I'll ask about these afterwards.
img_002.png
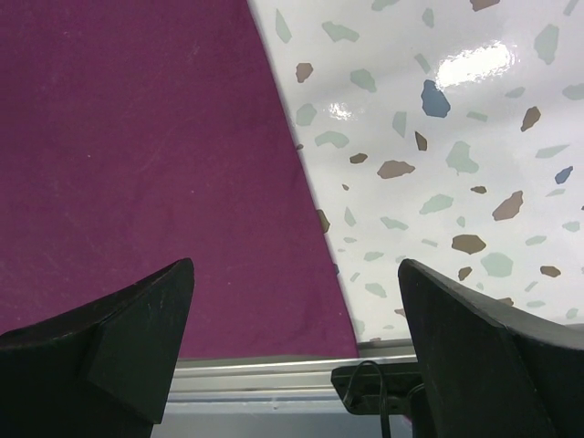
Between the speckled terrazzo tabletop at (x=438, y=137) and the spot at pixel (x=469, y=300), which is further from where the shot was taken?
speckled terrazzo tabletop at (x=438, y=137)
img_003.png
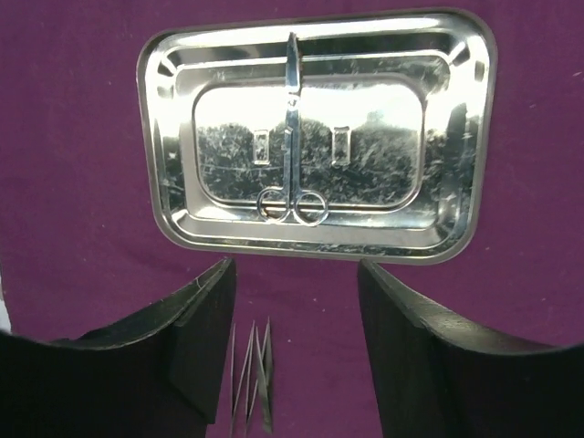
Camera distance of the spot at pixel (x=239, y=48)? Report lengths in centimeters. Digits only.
26
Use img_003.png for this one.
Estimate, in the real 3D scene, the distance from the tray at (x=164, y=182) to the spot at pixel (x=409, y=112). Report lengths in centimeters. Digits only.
20
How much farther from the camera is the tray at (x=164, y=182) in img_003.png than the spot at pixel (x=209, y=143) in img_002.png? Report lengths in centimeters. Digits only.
8
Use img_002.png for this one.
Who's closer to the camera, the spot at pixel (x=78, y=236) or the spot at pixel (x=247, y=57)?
spot at pixel (x=247, y=57)
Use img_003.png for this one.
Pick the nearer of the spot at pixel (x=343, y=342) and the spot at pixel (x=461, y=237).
spot at pixel (x=461, y=237)
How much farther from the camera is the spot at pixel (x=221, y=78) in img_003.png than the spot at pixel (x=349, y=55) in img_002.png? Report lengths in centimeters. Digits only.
8
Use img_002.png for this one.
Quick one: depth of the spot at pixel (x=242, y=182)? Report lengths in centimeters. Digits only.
24
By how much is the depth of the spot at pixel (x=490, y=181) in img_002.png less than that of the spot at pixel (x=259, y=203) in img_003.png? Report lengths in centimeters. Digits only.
8
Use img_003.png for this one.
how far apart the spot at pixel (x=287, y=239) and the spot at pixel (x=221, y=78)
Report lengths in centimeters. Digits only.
13
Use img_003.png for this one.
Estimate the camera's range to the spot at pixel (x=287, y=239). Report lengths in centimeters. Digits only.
29
